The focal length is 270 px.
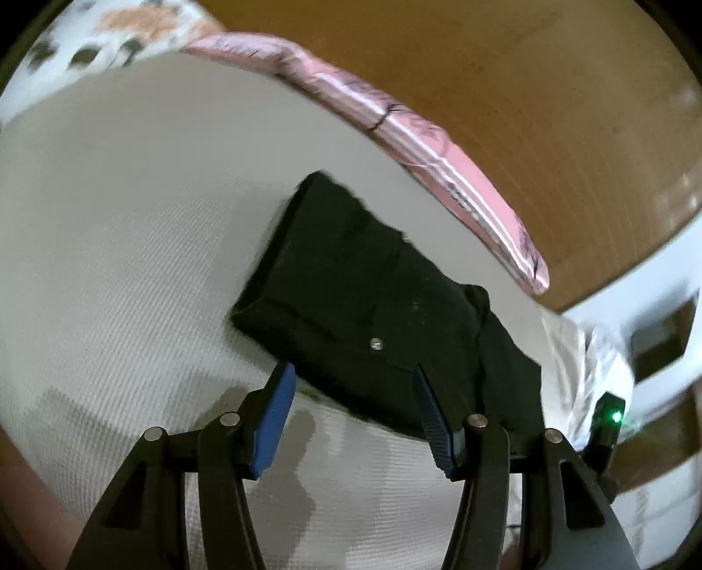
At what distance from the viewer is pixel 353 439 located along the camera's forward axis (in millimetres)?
182

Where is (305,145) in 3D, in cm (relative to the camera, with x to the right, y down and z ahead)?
(-6.3, -19.7, 34.1)

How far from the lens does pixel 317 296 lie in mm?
166

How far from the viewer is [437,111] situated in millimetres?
558

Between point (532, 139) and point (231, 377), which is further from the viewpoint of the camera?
point (532, 139)

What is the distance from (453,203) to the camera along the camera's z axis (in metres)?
0.541

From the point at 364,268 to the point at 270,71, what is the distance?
1.569ft

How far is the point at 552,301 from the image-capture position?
2.906 ft

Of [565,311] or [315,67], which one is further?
[565,311]

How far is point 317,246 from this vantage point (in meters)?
0.179

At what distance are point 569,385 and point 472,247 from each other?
82.0cm

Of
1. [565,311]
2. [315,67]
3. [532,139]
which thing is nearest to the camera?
[315,67]

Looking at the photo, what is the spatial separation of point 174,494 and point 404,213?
16.70 inches

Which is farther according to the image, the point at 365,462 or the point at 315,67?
the point at 315,67

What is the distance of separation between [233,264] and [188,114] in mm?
221

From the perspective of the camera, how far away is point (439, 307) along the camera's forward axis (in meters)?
0.265

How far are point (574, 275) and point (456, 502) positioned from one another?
3.166 feet

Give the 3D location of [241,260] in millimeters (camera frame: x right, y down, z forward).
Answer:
(-86, -20, 200)

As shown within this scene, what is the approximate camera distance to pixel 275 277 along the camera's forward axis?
5.90 inches

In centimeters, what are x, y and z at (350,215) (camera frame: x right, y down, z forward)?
(-0.1, -5.4, 20.6)

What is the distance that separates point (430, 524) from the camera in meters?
0.173

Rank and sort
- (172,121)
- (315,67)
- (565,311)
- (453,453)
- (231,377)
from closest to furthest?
1. (453,453)
2. (231,377)
3. (172,121)
4. (315,67)
5. (565,311)

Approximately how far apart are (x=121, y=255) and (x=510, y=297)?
0.707 metres
